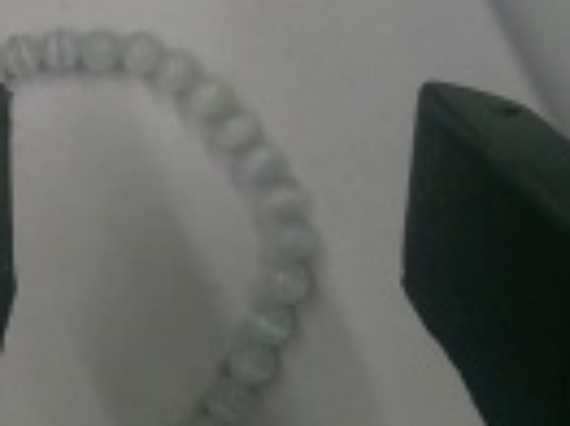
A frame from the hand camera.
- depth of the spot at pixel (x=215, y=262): 5.2 inches
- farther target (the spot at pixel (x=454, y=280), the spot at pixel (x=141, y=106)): the spot at pixel (x=141, y=106)
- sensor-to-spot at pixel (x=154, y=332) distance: 5.1 inches
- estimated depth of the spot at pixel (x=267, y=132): 5.3 inches
